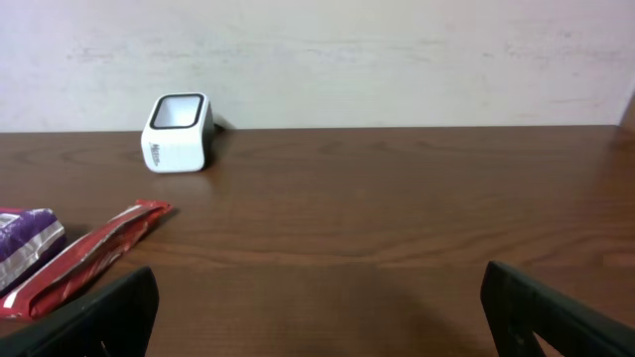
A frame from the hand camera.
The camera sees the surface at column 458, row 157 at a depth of 49.9 cm.
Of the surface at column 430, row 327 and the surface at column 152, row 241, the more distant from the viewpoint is the surface at column 152, row 241.
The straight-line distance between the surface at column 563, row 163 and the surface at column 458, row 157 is 14.9 cm.
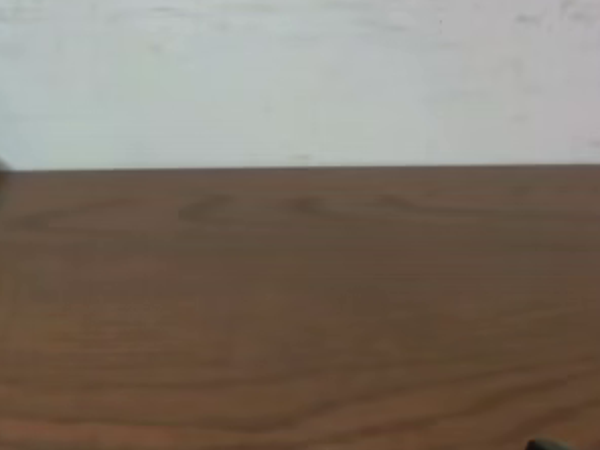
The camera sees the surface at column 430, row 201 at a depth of 57.2 cm.
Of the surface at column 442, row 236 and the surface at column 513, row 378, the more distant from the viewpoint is the surface at column 442, row 236.
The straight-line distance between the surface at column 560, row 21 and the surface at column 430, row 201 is 18.3 cm.
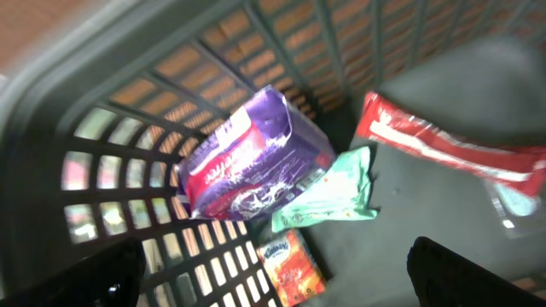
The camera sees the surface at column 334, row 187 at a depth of 30.1 cm.
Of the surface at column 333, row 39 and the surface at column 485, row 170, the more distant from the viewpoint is the surface at column 485, row 170.
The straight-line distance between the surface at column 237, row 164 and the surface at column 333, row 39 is 11.9 cm.
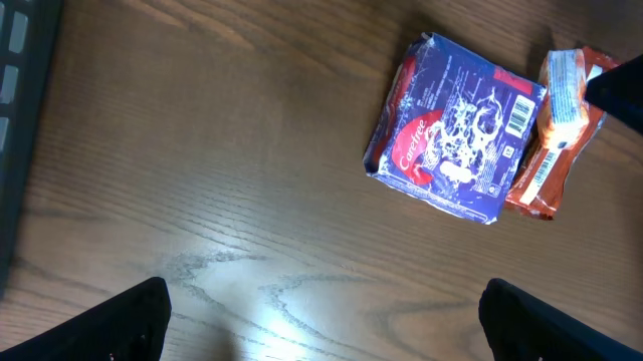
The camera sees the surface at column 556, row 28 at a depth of 32.0 cm.
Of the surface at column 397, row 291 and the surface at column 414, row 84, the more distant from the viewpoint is the surface at column 397, row 291.
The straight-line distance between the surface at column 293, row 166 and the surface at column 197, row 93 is 10.7 cm.
